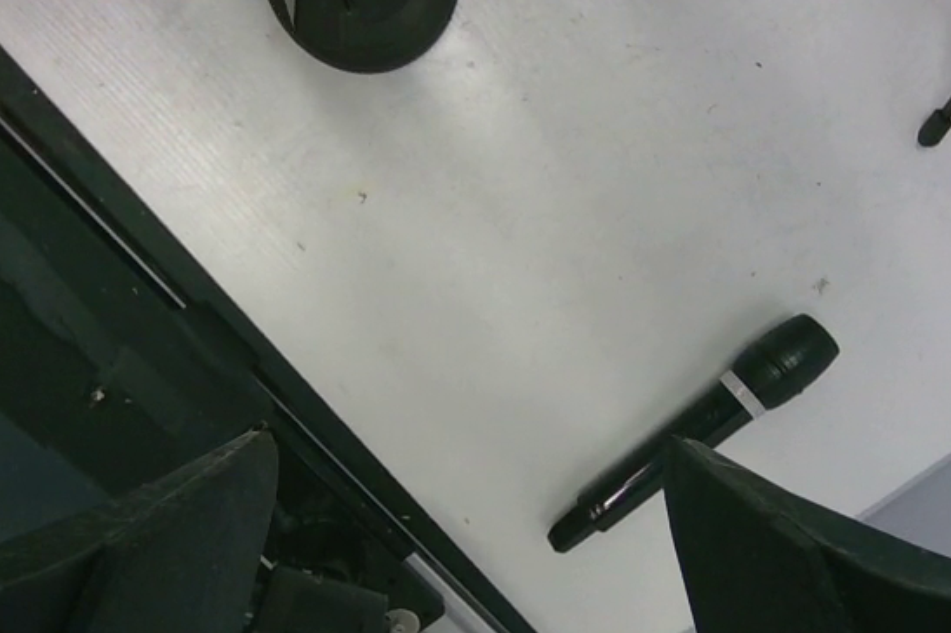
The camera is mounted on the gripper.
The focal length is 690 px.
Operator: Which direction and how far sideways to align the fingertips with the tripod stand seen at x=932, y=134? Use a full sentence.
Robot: Centering the tool tip on the tripod stand seen at x=932, y=134 calls for a sideways translation of 29.1 centimetres to the right.
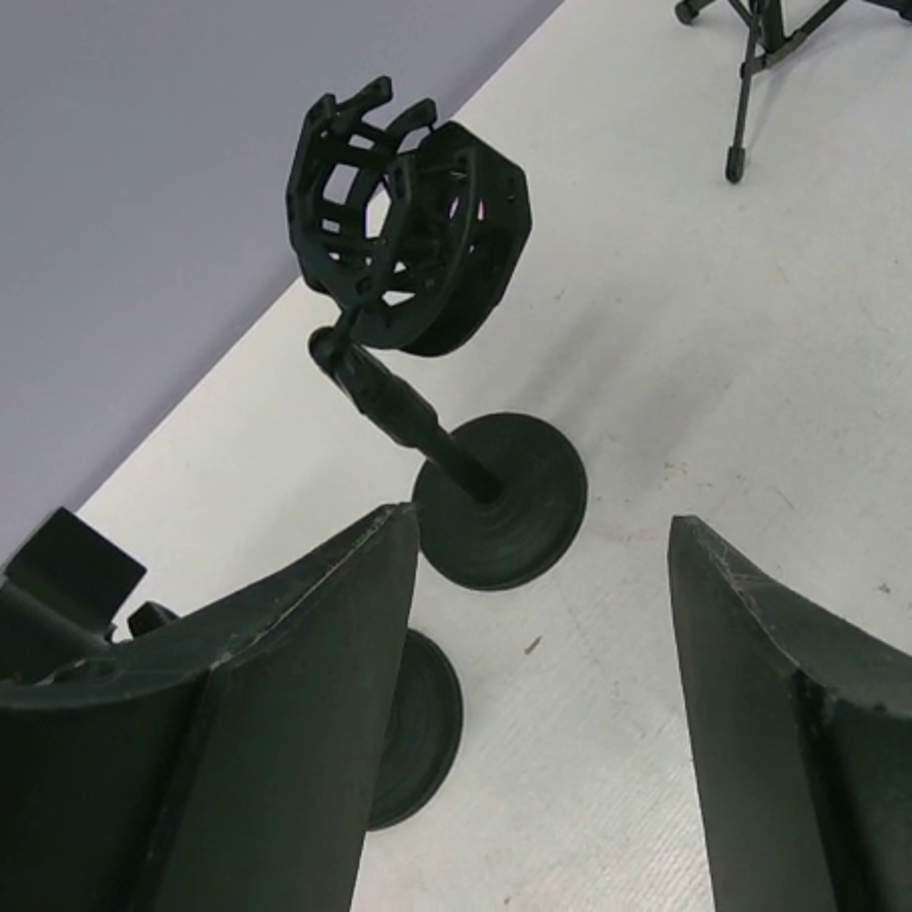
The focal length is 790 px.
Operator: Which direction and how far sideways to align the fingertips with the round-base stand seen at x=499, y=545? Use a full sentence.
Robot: Centering the tool tip on the round-base stand seen at x=499, y=545 calls for a sideways translation of 3.5 centimetres to the left.
